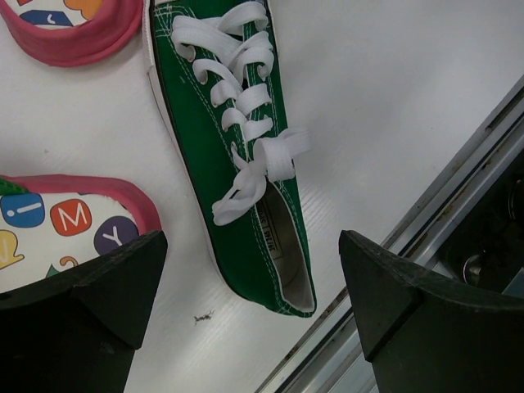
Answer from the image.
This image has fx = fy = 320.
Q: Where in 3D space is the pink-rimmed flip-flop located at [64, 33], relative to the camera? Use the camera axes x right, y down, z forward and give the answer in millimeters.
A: [-119, -100, 188]
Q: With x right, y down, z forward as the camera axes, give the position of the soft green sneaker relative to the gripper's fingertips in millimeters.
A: [-24, -100, 31]
